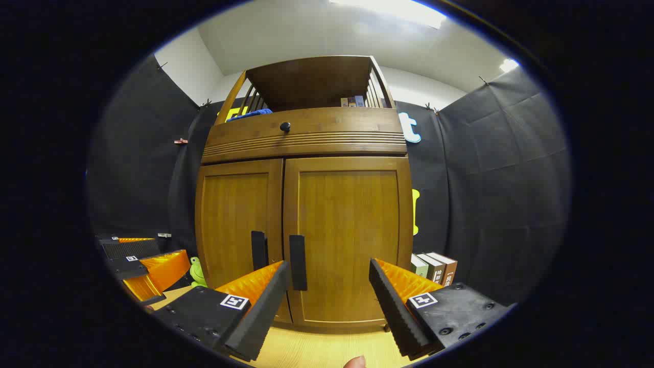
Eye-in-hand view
### Determine whether the spot at pixel (301, 133) is located at a distance greater than 9 inches from the camera.
yes

### Which one is less deep in the scene, the spot at pixel (373, 213) or the spot at pixel (415, 111)?
the spot at pixel (373, 213)

### How long would a straight line from the spot at pixel (302, 297) to the spot at pixel (415, 111) be (inches)?
57.1 inches

### Estimate the distance that separates the spot at pixel (373, 213) and the spot at pixel (301, 133). Give it in inches.
10.2 inches

